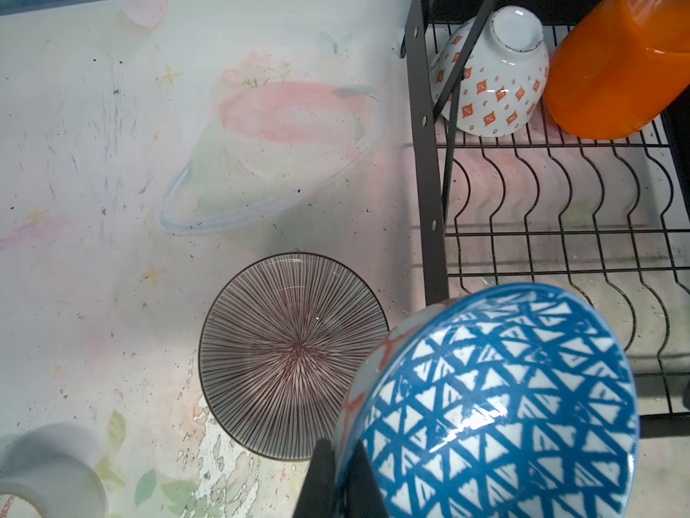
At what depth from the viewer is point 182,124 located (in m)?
0.333

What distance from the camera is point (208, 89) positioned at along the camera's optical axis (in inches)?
13.66

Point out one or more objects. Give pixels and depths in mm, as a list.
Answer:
- blue triangle-patterned bowl (498, 404): 132 mm
- dark-striped bowl (292, 355): 211 mm

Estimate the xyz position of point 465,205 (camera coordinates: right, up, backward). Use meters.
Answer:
(0.128, 0.051, -0.319)

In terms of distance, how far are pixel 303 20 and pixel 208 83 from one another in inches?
5.50

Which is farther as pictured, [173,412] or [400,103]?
[400,103]

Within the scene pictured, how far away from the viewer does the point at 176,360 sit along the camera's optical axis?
0.265 m

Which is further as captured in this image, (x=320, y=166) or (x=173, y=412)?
(x=320, y=166)

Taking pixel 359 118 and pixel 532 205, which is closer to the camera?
pixel 532 205

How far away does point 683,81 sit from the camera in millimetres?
273

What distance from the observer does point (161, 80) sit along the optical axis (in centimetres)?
34.7

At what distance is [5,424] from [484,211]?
1.631ft

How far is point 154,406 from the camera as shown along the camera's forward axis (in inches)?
9.97

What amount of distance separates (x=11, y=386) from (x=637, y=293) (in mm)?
614

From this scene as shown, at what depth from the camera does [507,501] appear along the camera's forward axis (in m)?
0.121

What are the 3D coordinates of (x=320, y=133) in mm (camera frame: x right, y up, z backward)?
(-29, 130, -339)

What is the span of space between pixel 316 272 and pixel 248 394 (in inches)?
3.41

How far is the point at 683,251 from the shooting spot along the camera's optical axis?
31.9cm
